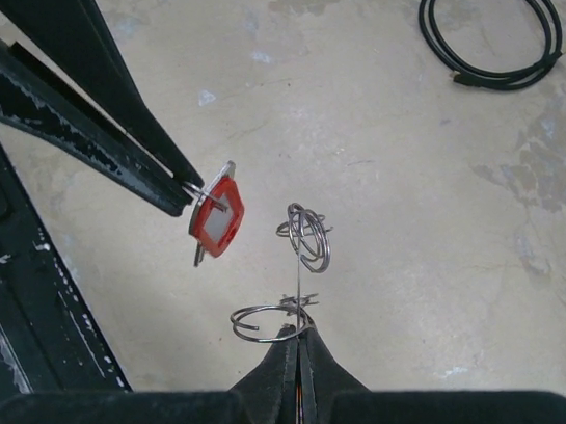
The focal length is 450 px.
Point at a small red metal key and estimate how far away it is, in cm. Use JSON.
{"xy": [217, 218], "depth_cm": 13.5}
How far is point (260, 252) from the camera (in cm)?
39.6
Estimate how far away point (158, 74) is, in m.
0.429
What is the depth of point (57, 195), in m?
0.393
